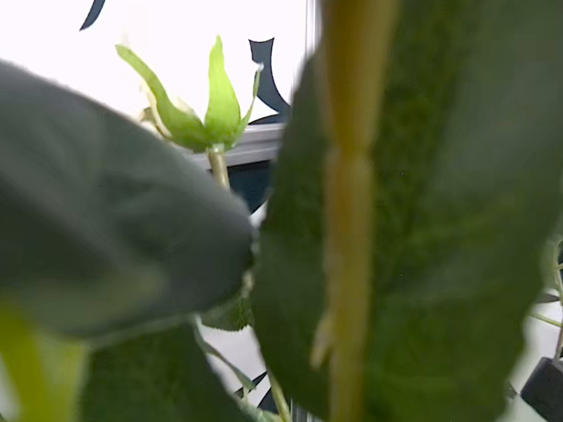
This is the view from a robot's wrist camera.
In camera coordinates, the spot at pixel 548,396 has a depth of 21.3 cm.
In this image, the depth of the spot at pixel 259,333 is roughly 9.1 cm.
The range from the camera to the spot at pixel 76,68 is 35.7 cm.
From the viewpoint of this photo, the spot at pixel 0,29 is 32.0 cm away.
Between the spot at pixel 548,396 and the spot at pixel 0,29, the distance is 38.7 cm.
